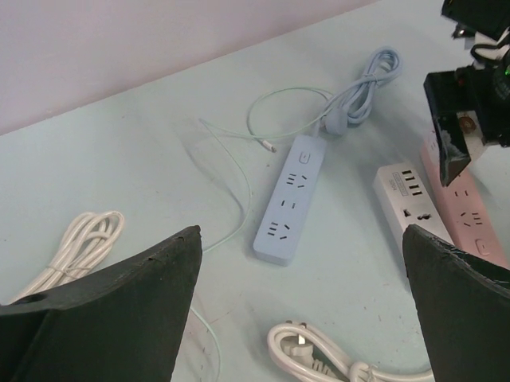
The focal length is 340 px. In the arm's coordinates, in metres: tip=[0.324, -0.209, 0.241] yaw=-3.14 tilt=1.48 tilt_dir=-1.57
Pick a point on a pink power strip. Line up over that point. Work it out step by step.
Pink power strip: pixel (460, 207)
Where the gripper would land: (301, 337)
Error right in the picture ≈ 0.185 m
Error up in the picture ≈ 0.143 m
Picture right, in the arm's axes = (cos(yaw), sin(yaw)) = (cos(-3.14), sin(-3.14)) = (-1.000, -0.002)
Picture up, in the arm's axes = (-sin(yaw), cos(yaw)) = (0.002, -1.000)
Move = error right × picture right + error up × picture up = 0.185 × (-1.000, -0.002) + 0.143 × (0.002, -1.000) = (-0.185, -0.143) m
Goal = tip + move = (0.324, -0.209) + (-0.185, -0.143) = (0.139, -0.352) m
Length of the move = √((-0.185)² + (-0.143)²) = 0.234 m
Lined up before the move (within 0.02 m)? 0.234 ≥ 0.02, so no
